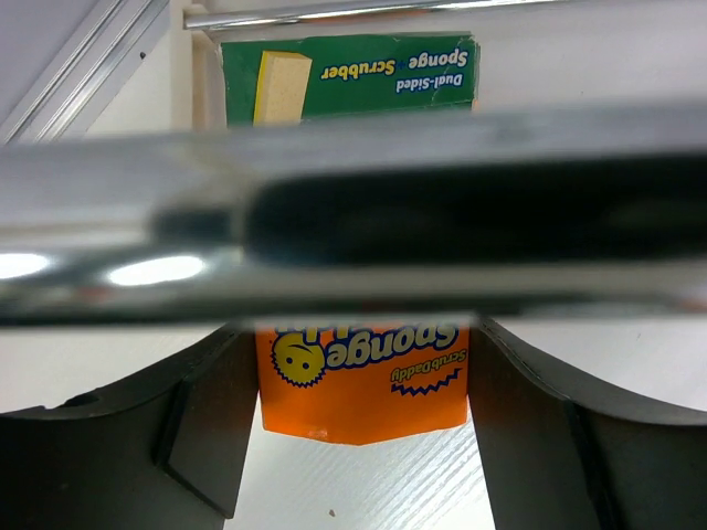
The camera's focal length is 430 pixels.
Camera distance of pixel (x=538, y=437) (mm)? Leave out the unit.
82
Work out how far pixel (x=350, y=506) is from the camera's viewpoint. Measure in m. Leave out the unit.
0.218
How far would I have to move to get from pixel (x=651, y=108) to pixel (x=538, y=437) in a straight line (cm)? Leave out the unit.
18.0
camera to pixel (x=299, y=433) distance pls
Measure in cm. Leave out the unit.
13.4
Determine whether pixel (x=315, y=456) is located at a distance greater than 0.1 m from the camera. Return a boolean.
True
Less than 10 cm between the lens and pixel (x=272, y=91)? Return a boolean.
False
